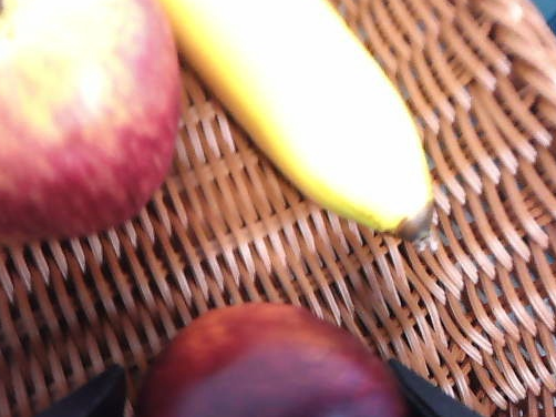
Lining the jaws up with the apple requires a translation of 1.6 inches left and 2.5 inches up.
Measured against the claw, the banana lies right.
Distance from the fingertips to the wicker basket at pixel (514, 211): 3.1 inches.
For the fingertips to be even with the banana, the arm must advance 1.0 inches.
